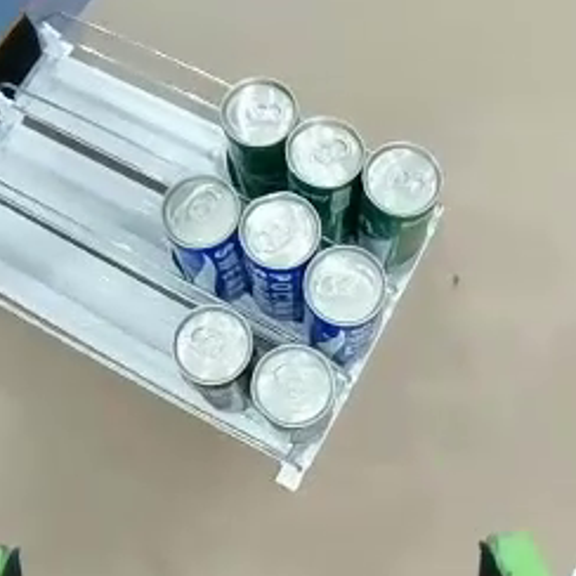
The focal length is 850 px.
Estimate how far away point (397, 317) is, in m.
0.657
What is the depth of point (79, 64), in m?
0.728
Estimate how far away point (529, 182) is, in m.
0.681
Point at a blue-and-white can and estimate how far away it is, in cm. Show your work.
Position in the image: (199, 208)
Edges: (170, 242), (236, 236)
Size in the image = sqrt((236 - 170)^2 + (242 - 236)^2) = 66 px
Physical size: about 4.2 cm
Depth = focal length * physical size / size in the image = 850 * 4.2 / 66 = 54.1 cm
